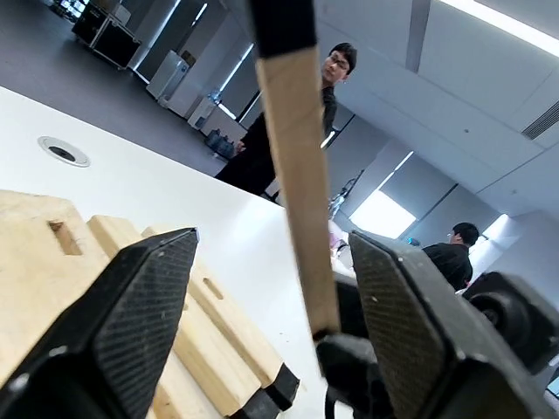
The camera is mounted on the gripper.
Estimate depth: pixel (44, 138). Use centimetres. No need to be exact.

33

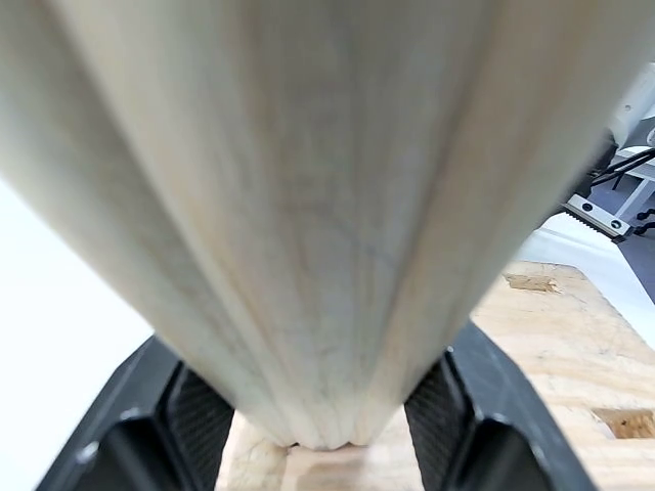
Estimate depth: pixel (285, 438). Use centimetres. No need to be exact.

9

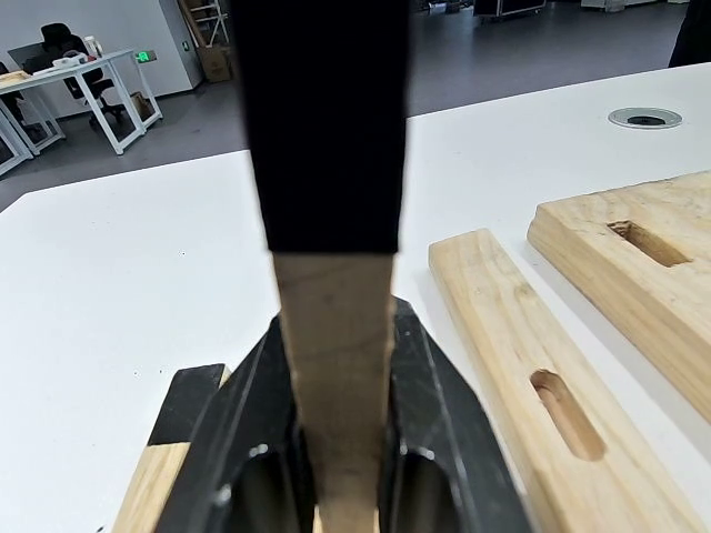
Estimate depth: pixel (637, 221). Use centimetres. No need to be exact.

16

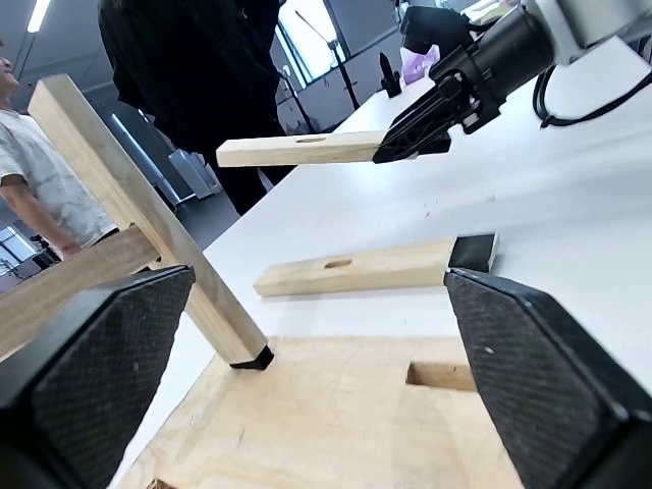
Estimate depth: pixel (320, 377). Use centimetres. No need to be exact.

19

